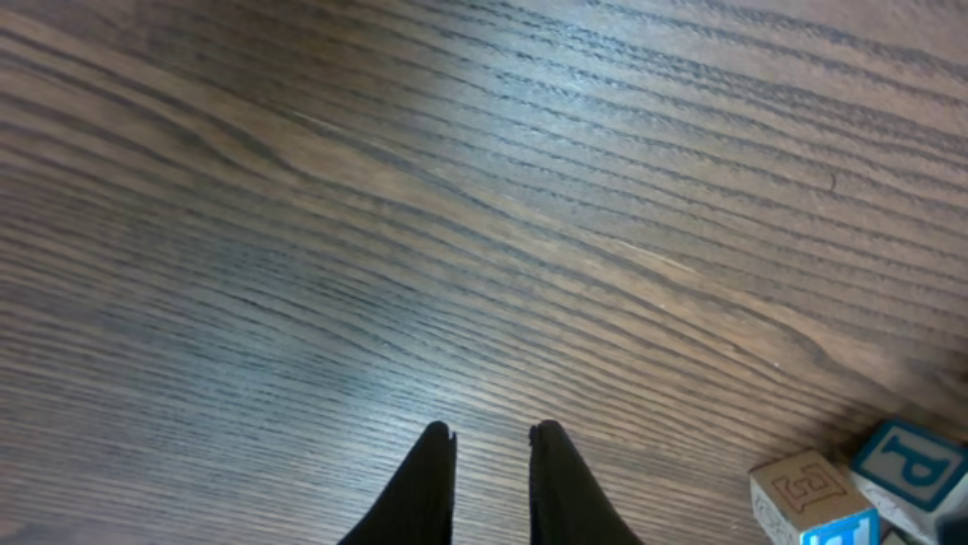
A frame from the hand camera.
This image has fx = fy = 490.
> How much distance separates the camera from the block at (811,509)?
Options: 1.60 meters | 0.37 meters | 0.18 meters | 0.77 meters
0.18 meters
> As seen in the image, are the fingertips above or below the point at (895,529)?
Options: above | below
above
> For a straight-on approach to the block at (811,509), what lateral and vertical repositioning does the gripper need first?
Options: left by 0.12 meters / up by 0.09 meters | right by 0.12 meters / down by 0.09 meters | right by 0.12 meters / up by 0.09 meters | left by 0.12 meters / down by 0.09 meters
right by 0.12 meters / down by 0.09 meters
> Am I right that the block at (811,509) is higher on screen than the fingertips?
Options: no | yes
no
